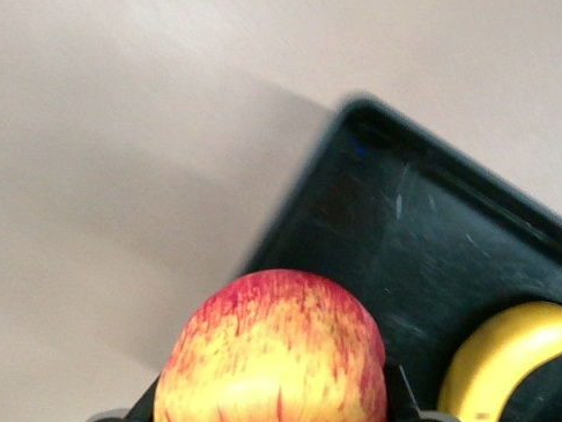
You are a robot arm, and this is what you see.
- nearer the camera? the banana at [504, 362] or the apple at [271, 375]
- the apple
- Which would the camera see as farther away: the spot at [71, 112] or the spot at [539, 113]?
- the spot at [71, 112]
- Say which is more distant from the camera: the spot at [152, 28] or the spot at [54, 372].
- the spot at [54, 372]
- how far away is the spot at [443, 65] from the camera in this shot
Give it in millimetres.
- about 294 mm
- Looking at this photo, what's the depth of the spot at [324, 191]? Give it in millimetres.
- about 322 mm
